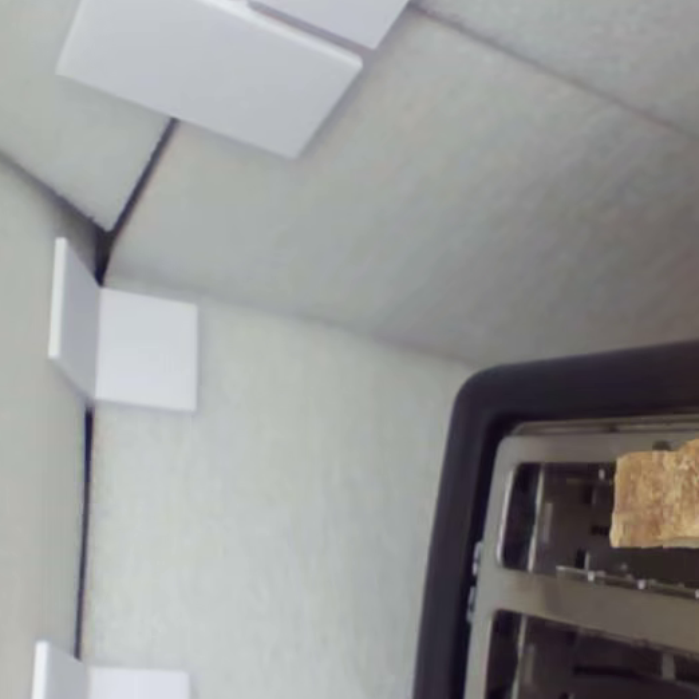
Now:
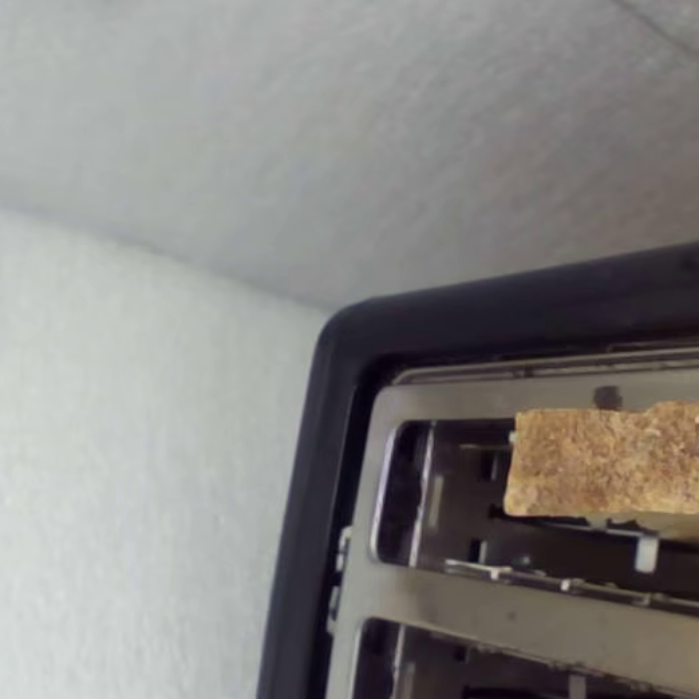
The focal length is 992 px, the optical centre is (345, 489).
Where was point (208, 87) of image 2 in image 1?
[372, 211]
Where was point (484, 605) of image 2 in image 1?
[583, 600]
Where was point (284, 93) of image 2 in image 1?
[429, 211]
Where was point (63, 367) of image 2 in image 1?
[262, 421]
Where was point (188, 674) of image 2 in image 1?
[360, 655]
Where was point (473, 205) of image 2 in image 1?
[583, 279]
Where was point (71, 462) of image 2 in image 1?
[270, 493]
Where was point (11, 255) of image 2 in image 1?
[223, 336]
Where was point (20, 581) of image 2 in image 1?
[238, 583]
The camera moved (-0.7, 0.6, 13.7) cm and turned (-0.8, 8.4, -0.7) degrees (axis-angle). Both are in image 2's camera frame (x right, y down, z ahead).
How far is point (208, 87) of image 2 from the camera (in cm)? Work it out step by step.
In image 1: (372, 211)
Lens distortion: small
Without the rotation = (372, 211) rotated by (0.8, -8.4, 0.7) degrees = (229, 194)
Parallax in y = 194 - 87 = 107 px
Pixels from centre = 194 - 489 = -295 px
Depth = (focal length * move down - pixels from centre * move ahead) / parallax = (992 * 0.6 - (-295) * 13.7) / 107 = (595.2 - (-4041.5)) / 107 = 4636.7 / 107 = 43.3 cm
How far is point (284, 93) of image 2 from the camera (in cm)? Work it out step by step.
In image 1: (429, 211)
Lens distortion: small
Without the rotation = (429, 211) rotated by (0.8, -8.4, 0.7) degrees = (287, 197)
Parallax in y = 197 - 93 = 104 px
Pixels from centre = 197 - 489 = -292 px
Depth = (focal length * move down - pixels from centre * move ahead) / parallax = (992 * 0.6 - (-292) * 13.7) / 104 = (595.2 - (-4000.4)) / 104 = 4595.6 / 104 = 44.2 cm
